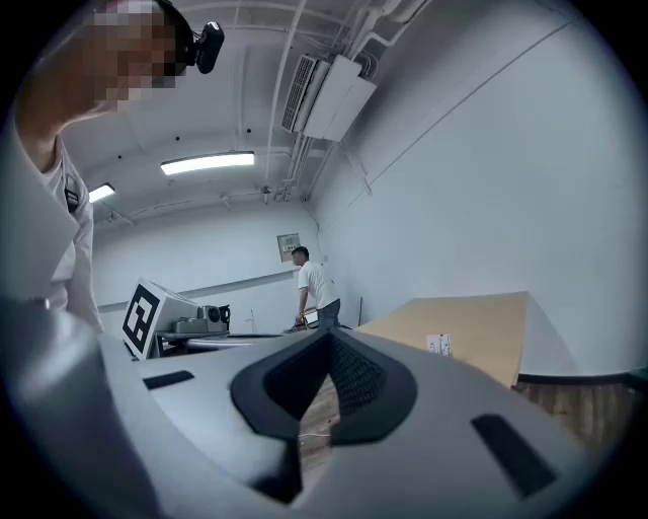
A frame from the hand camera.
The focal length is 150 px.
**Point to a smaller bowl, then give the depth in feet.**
Smaller bowl not visible.

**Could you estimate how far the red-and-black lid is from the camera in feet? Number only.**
No red-and-black lid in this image.

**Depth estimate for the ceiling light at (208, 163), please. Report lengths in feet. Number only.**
4.6

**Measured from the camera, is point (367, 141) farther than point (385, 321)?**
Yes.

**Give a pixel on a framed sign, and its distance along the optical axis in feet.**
(289, 246), 9.8 feet

